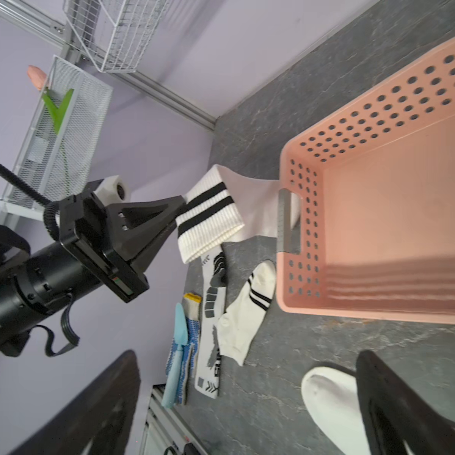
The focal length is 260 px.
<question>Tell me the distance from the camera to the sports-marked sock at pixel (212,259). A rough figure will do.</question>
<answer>568 mm from the camera.</answer>
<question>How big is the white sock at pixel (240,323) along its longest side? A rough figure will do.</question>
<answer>About 180 mm, I think.</answer>
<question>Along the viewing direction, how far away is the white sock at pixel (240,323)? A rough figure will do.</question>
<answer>Maybe 451 mm.</answer>
